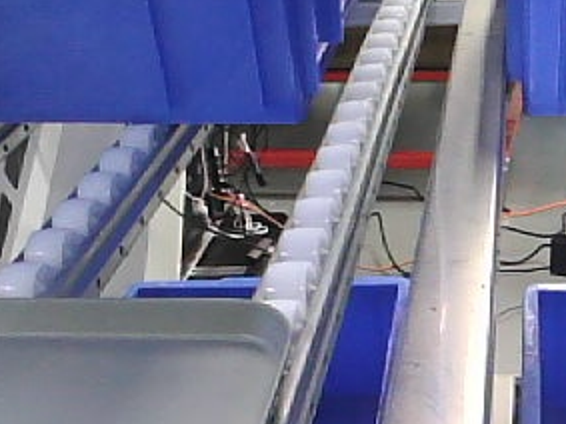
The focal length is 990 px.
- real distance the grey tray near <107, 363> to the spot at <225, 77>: 10.8 inches
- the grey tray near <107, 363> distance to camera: 17.0 inches
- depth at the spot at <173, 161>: 27.7 inches
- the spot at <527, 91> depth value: 23.1 inches
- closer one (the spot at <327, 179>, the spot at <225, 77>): the spot at <327, 179>
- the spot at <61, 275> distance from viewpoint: 22.1 inches
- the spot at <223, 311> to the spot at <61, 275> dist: 6.0 inches
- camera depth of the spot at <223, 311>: 17.3 inches
